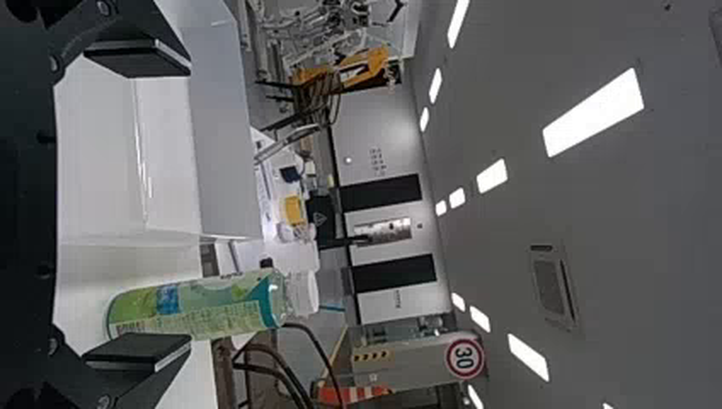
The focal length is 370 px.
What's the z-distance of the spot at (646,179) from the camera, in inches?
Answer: Roughly 89.5 inches from the viewpoint.
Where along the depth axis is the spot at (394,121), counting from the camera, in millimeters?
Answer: It's roughly 8403 millimeters from the lens.
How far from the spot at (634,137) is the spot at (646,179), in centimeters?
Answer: roughly 28.0 centimeters
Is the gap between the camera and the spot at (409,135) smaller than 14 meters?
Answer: yes
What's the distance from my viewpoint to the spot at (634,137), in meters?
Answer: Its depth is about 2.321 meters.
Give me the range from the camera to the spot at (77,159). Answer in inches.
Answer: It's 10.3 inches away.
